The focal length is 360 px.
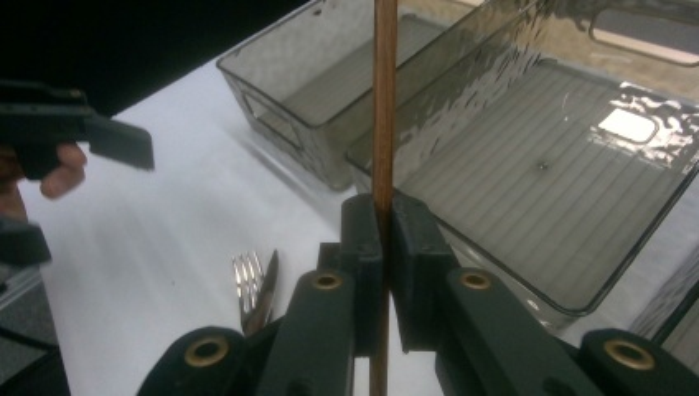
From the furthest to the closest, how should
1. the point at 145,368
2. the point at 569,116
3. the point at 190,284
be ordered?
the point at 569,116 → the point at 190,284 → the point at 145,368

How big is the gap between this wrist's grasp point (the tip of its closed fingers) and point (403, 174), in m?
0.19

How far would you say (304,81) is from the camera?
1.317ft

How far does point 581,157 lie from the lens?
0.28 metres

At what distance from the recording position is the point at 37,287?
3.594 ft

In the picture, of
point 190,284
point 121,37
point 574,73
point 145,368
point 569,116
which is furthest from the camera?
point 121,37

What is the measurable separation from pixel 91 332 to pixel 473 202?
1.007ft

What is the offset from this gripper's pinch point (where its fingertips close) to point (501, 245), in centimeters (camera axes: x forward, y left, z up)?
(13.8, -9.8, -2.6)

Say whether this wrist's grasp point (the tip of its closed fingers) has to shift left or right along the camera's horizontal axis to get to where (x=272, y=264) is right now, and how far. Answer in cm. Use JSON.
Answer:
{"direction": "left", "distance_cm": 6.6}

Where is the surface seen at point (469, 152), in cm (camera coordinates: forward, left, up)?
(30.5, -10.2, 3.9)

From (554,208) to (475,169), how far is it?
65 millimetres

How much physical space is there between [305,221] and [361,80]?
0.608 feet

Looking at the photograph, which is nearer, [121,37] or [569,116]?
[569,116]

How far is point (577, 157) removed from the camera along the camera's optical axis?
0.28 meters

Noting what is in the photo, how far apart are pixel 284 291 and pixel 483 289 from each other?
214mm

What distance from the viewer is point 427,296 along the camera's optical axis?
0.07 meters

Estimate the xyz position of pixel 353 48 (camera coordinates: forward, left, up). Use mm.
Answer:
(427, -6, 178)

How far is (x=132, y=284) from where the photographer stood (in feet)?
0.95

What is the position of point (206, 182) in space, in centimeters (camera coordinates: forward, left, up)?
(34.3, 13.6, 1.5)

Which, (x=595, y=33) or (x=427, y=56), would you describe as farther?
(x=595, y=33)

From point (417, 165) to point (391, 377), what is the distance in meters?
0.17

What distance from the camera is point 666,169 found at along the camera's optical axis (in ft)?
0.86

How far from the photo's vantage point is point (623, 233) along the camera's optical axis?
23.9 cm

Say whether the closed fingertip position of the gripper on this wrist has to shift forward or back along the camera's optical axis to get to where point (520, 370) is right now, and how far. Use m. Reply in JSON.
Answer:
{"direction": "back", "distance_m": 0.067}

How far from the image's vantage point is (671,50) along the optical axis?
0.28 metres

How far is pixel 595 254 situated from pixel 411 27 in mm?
332

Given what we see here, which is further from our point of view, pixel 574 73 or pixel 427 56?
pixel 574 73
